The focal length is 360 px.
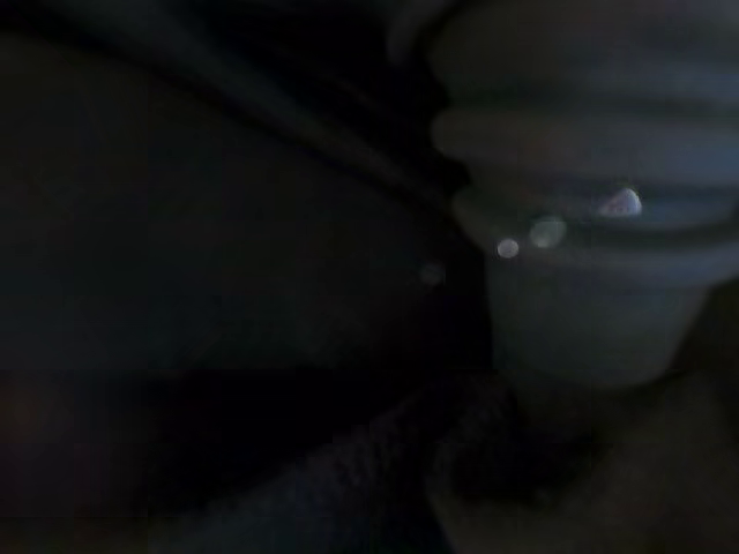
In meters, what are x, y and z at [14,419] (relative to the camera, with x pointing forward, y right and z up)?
(0.075, -0.076, -0.025)

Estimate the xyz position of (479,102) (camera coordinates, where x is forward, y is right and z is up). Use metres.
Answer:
(0.074, 0.020, 0.039)

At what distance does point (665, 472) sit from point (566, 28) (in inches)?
3.28

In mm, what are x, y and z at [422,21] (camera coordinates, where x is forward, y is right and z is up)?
(70, 8, 53)

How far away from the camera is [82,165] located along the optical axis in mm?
88

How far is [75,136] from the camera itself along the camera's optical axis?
3.30 inches

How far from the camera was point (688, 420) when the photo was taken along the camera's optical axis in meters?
0.065

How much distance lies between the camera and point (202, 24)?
77 millimetres

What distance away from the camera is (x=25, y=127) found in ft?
0.237

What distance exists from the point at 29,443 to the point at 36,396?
0.010m

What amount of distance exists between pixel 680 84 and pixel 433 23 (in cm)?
5.1

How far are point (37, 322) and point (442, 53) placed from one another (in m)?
0.109

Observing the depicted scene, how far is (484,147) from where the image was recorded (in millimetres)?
75

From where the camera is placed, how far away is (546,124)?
75mm

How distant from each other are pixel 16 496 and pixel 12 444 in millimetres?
10

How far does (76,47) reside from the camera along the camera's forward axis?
76 mm

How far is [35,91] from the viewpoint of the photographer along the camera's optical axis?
72 mm

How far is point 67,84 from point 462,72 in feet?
0.273

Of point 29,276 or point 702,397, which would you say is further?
point 29,276
